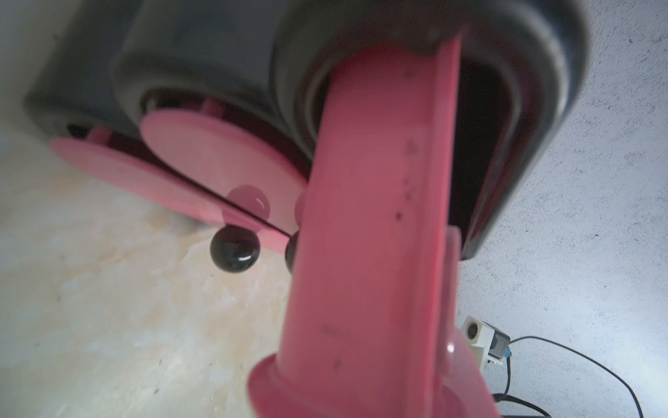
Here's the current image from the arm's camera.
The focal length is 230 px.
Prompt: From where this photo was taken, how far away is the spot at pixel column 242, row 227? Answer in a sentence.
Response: Seen from the camera, the spot at pixel column 242, row 227 lies at a depth of 15.2 centimetres.

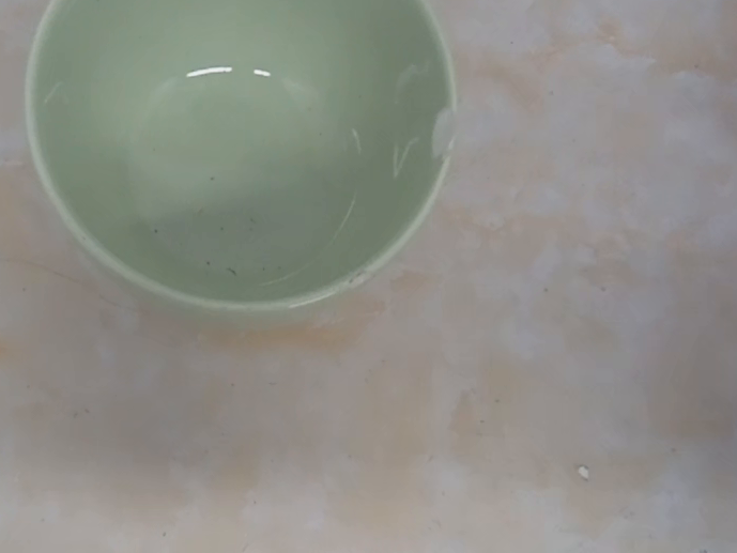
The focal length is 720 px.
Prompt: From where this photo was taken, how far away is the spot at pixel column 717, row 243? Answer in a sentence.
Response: Seen from the camera, the spot at pixel column 717, row 243 lies at a depth of 28.4 centimetres.

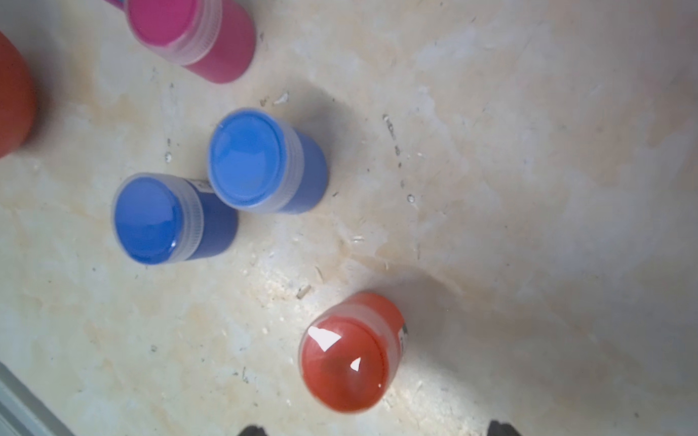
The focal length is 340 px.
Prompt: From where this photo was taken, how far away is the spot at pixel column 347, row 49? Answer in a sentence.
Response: Seen from the camera, the spot at pixel column 347, row 49 lies at a depth of 14.2 centimetres.

